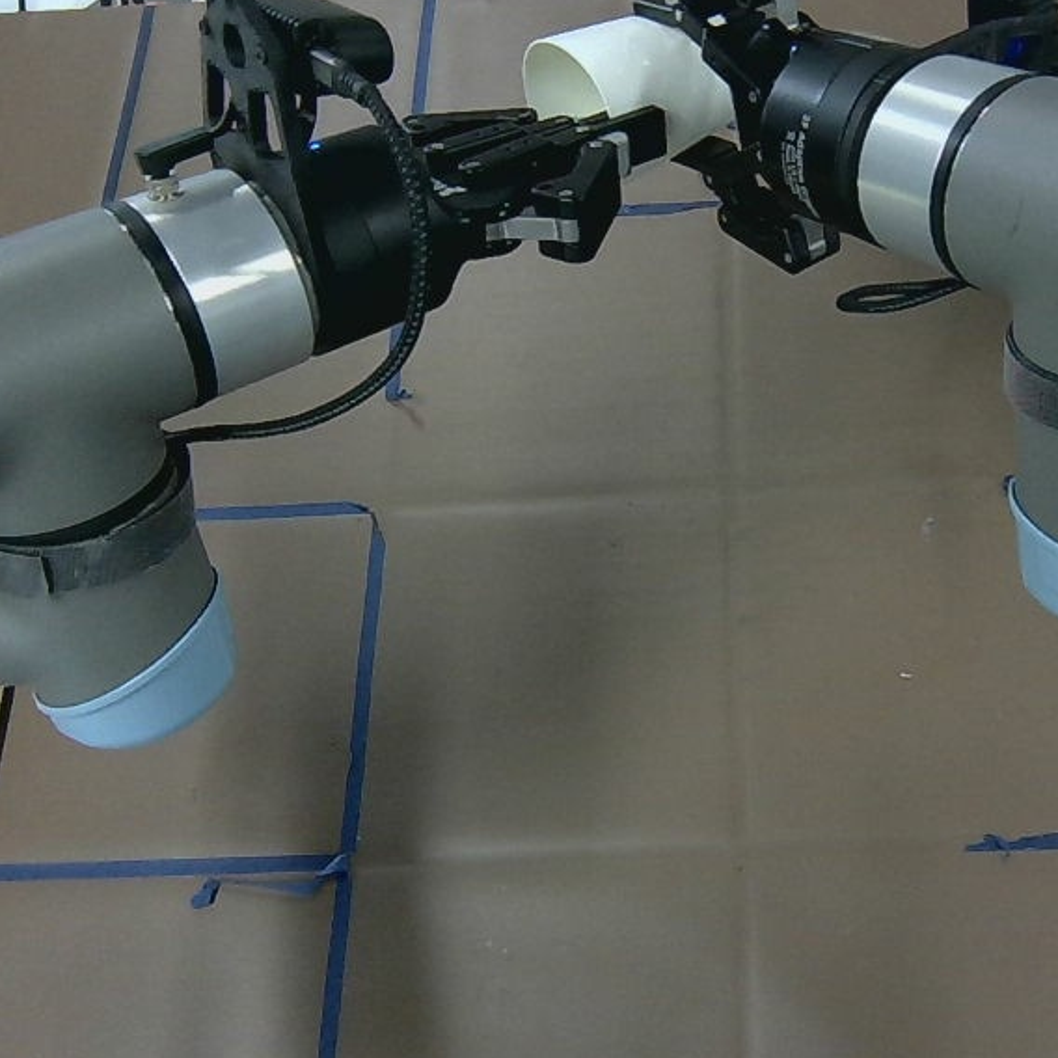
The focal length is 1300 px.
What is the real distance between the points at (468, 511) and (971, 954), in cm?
43.0
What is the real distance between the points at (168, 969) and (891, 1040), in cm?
42.7
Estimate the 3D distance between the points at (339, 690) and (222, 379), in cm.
42.5
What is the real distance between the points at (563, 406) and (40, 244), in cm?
51.4
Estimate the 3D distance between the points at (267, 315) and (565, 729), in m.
0.431
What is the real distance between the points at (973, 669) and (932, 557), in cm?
8.0
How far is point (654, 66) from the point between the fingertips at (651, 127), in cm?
2.6
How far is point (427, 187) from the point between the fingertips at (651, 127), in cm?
13.6
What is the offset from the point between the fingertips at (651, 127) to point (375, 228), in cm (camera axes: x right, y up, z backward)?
-9.5, -6.9, 10.9
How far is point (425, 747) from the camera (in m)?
0.826
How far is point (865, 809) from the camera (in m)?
0.794
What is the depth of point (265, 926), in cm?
78.2
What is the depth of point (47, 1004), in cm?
77.2
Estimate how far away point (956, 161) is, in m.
0.435
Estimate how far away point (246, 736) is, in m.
0.833
